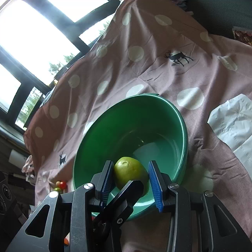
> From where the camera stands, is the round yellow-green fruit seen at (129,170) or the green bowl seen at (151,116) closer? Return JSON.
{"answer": "round yellow-green fruit"}
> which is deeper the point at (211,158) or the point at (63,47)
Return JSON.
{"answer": "point at (63,47)"}
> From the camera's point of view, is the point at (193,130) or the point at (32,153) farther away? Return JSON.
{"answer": "point at (32,153)"}
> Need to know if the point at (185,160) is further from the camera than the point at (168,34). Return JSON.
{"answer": false}
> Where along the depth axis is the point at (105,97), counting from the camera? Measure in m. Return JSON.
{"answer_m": 0.448}
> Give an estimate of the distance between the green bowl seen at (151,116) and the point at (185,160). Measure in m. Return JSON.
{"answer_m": 0.125}
